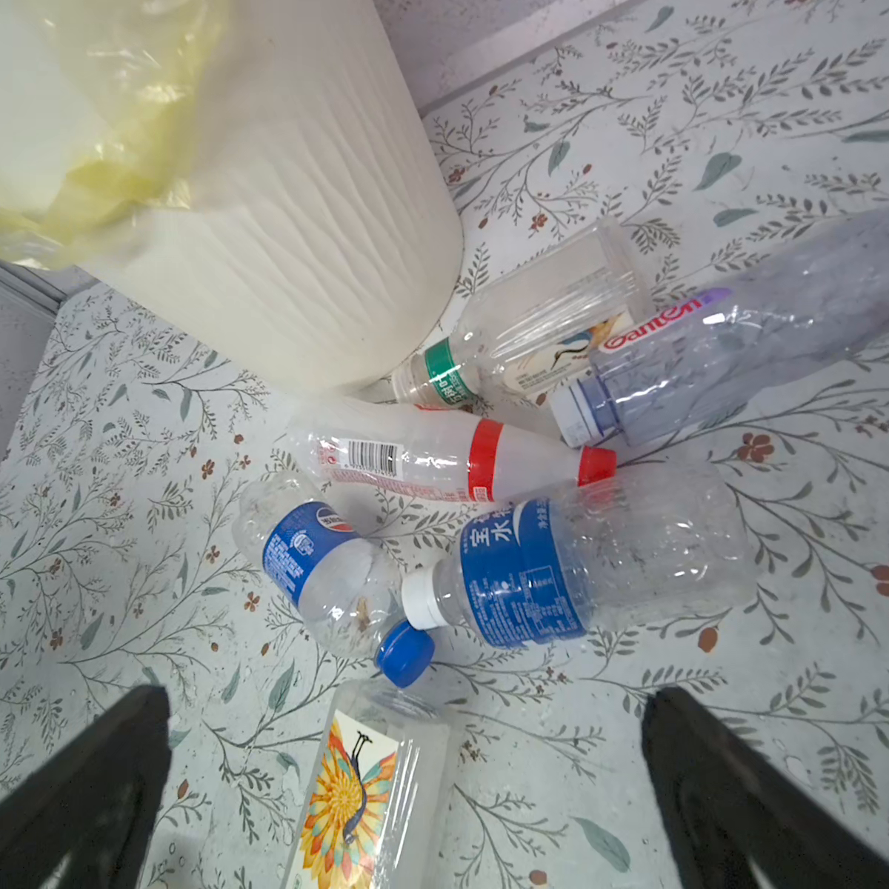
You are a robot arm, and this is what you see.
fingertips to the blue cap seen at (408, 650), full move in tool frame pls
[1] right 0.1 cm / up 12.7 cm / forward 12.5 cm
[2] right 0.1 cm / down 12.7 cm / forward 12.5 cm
2

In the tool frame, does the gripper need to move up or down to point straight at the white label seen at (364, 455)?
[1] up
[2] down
2

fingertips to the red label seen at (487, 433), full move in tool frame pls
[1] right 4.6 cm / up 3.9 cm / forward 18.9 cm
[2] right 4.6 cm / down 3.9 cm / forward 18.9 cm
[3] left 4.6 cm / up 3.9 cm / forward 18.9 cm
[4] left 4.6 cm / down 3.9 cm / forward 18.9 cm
2

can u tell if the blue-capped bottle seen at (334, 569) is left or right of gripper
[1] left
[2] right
1

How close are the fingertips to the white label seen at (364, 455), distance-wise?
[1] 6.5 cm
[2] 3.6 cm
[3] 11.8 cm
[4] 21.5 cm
4

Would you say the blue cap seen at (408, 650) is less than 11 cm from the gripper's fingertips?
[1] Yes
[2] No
2

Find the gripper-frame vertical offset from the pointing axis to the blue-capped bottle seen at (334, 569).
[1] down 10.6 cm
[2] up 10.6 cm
1

